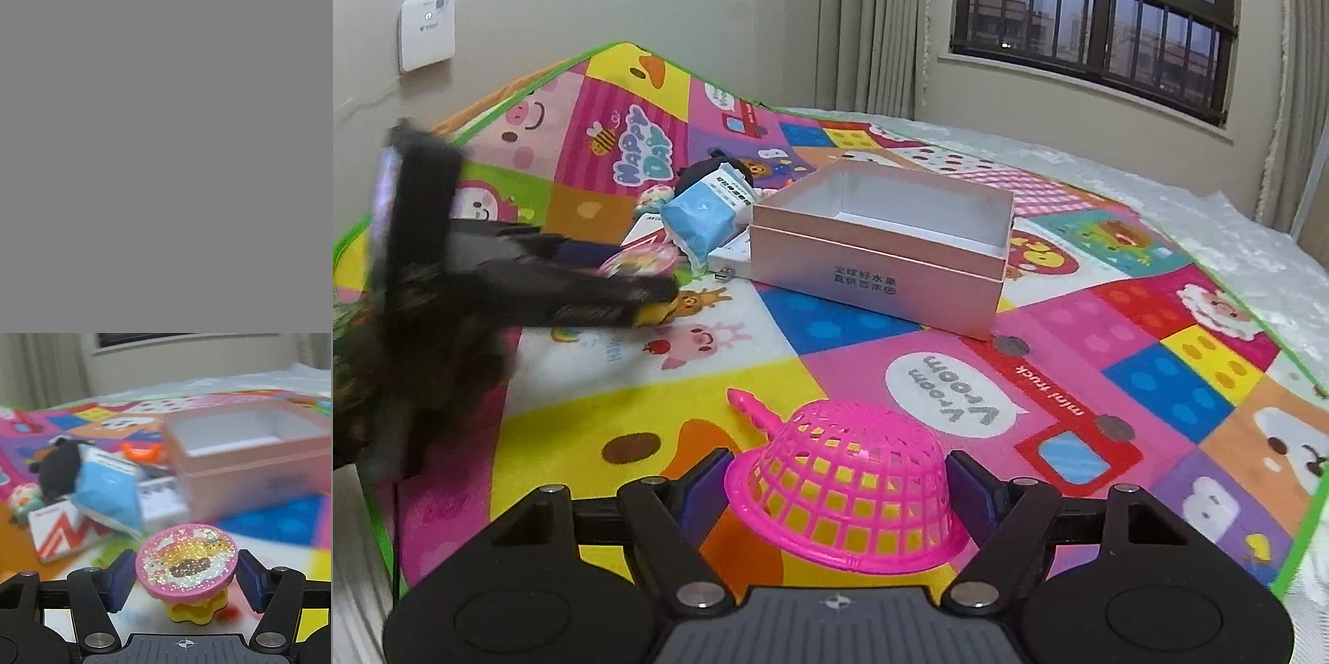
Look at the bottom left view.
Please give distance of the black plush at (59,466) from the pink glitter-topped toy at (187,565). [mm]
246 millimeters.
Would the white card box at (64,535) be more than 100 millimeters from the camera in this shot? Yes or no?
Yes.
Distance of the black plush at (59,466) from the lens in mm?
330 millimeters.
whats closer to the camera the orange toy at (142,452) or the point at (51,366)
The orange toy at (142,452).
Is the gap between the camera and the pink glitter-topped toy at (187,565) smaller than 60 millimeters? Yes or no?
No.
